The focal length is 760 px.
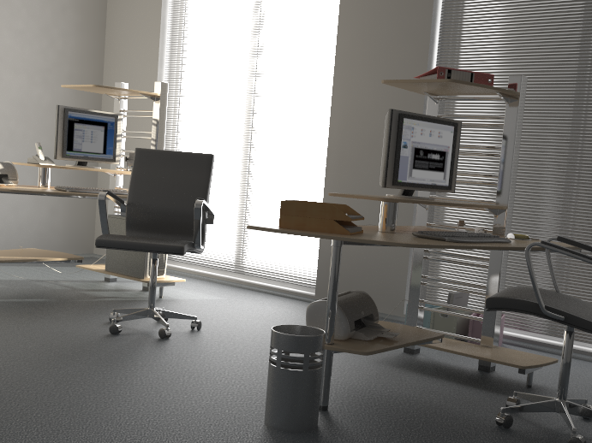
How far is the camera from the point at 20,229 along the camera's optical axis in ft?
22.9

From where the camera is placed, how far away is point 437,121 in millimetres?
3799

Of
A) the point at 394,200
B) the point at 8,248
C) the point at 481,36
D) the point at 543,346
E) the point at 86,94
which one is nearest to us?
the point at 394,200

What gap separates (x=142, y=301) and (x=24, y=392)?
7.42 feet

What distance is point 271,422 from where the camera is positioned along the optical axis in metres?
2.84

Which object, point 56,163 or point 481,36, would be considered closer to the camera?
point 481,36

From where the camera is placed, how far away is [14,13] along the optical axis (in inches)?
266

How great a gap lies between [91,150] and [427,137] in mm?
2775

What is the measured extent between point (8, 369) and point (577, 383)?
279 cm

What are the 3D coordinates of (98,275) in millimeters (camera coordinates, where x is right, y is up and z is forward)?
(-1634, -454, 6343)

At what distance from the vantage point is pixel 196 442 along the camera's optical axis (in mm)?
2629

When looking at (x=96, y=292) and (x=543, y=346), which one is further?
(x=96, y=292)

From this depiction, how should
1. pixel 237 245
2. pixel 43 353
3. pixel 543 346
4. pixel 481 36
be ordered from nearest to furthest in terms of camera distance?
pixel 43 353
pixel 543 346
pixel 481 36
pixel 237 245

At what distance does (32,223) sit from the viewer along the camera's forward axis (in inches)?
278

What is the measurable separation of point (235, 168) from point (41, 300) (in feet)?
7.17

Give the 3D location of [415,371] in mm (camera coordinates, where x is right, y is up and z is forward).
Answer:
(621, -778, 3886)

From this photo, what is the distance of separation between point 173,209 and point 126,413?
6.10 feet

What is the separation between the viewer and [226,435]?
8.92 feet

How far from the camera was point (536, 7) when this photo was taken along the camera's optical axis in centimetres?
480

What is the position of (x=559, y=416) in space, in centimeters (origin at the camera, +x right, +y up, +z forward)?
(116, -86, 328)

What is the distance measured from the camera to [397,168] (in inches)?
144

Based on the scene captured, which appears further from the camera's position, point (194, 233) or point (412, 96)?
point (412, 96)

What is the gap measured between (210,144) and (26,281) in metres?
2.01
